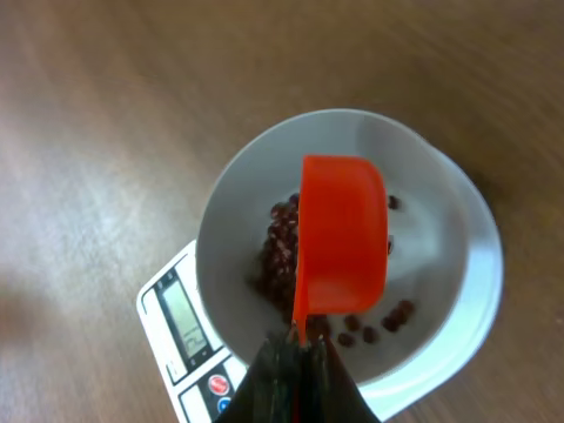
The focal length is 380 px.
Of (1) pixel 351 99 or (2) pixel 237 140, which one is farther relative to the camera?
(2) pixel 237 140

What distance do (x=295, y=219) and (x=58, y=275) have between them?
0.25 m

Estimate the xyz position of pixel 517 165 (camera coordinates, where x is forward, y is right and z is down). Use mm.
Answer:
(217, 140, -28)

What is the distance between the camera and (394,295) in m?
0.18

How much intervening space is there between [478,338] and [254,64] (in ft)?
0.87

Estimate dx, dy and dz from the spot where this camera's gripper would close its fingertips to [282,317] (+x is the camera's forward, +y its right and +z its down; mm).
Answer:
(99, -5, 19)

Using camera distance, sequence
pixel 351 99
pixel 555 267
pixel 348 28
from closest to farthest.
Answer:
pixel 555 267 < pixel 351 99 < pixel 348 28

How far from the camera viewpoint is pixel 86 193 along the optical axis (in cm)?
35.9

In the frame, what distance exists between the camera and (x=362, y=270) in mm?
100

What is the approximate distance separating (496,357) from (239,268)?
0.14 meters

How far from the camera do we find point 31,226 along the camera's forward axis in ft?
1.24

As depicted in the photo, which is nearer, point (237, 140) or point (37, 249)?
point (237, 140)

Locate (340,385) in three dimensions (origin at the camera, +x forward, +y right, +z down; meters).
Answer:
(0.065, 0.010, 0.030)

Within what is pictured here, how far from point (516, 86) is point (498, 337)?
6.07 inches

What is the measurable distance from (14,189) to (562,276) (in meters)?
0.48

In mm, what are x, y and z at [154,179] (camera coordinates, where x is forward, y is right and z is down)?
(330, -107, -28)

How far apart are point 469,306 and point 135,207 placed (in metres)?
0.27

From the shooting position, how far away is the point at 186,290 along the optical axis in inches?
10.22

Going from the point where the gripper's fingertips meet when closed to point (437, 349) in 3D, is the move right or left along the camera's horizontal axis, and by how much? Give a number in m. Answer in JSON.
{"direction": "right", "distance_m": 0.067}

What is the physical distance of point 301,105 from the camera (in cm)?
29.2

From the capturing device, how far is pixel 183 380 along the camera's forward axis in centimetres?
24.5

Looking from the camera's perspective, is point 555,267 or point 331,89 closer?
point 555,267

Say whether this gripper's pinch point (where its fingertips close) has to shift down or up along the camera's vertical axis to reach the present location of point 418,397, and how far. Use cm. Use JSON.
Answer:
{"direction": "down", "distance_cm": 5.9}

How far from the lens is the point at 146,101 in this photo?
0.36 meters

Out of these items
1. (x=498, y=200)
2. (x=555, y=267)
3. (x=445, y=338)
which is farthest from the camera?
(x=498, y=200)

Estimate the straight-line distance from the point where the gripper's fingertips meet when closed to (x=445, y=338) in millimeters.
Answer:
107

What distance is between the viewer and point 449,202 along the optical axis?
154 millimetres
